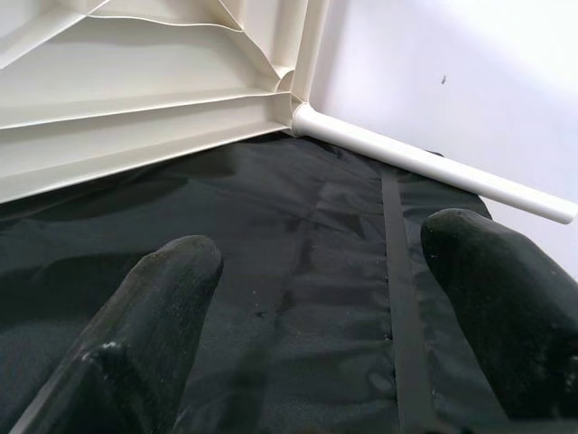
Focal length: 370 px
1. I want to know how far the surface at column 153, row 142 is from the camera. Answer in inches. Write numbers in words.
thirteen inches
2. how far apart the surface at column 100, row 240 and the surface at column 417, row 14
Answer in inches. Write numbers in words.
twenty inches
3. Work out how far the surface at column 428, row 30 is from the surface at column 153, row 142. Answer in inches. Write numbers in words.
sixteen inches
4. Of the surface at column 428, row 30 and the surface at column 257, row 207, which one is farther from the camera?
the surface at column 428, row 30
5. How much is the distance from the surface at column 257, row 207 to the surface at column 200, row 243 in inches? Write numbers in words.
nine inches
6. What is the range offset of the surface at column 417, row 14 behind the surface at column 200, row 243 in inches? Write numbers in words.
sixteen inches
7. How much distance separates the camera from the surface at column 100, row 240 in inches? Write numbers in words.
nine inches
